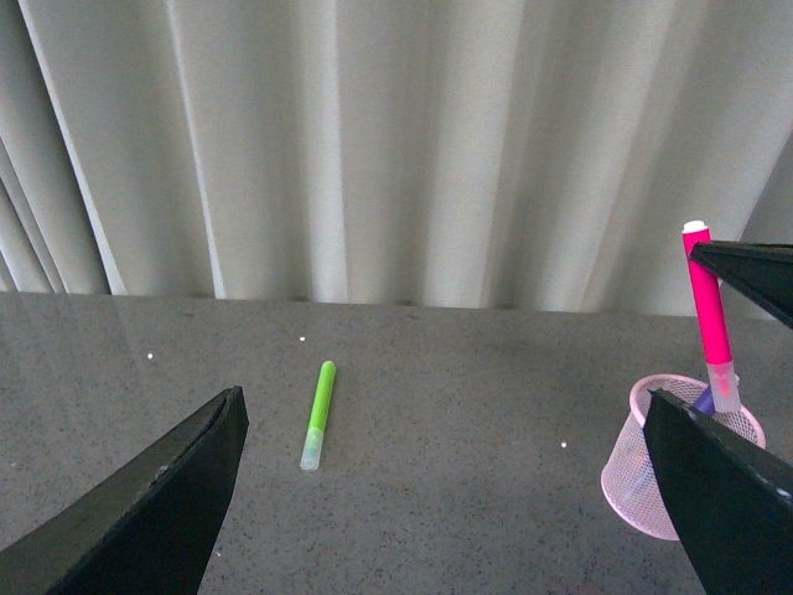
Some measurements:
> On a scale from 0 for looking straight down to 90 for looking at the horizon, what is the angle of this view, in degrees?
59°
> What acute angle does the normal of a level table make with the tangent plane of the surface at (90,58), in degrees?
4°
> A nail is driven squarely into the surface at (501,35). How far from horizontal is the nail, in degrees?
4°
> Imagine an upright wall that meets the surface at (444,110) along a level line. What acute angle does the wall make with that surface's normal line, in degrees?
86°
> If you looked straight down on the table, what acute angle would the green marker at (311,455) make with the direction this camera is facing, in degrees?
0°
